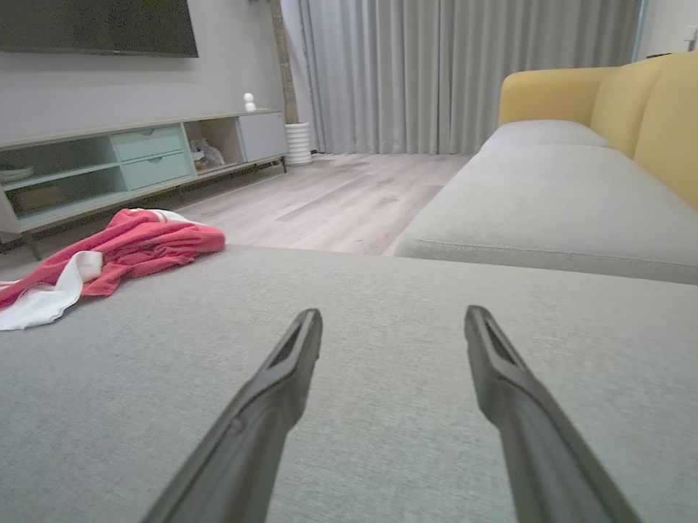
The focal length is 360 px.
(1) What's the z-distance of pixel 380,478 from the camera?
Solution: 18 cm
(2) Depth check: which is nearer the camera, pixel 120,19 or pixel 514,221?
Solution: pixel 514,221
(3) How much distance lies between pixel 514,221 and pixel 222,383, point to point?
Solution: 53 cm
